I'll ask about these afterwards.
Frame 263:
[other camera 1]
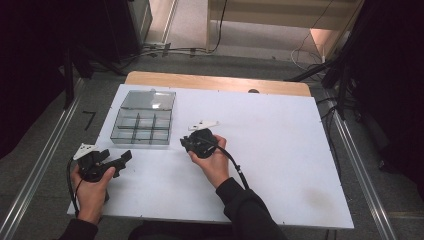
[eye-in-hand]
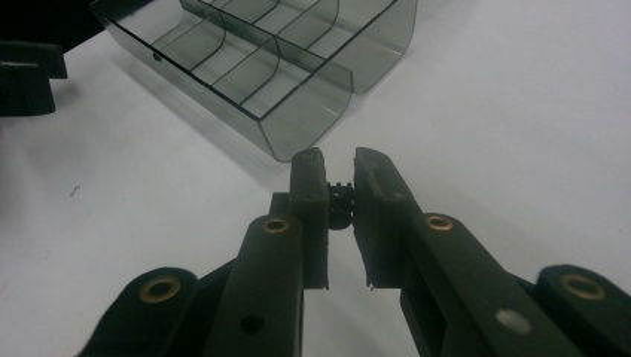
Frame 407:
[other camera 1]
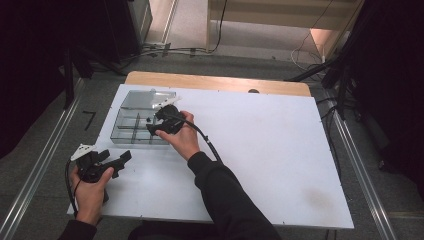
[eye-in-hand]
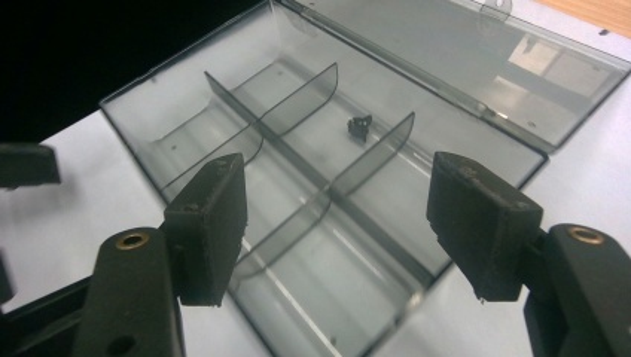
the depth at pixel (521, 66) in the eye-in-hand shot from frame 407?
20.8 centimetres.
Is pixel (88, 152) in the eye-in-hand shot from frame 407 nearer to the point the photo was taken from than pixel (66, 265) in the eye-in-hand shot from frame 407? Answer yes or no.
No.
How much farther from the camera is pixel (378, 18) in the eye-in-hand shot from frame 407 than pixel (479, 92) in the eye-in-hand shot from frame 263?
6.6 centimetres.
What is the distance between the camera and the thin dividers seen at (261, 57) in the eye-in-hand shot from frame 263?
19.9 centimetres.
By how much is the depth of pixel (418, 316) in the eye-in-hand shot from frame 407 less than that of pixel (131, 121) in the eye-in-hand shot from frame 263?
7.8 centimetres.
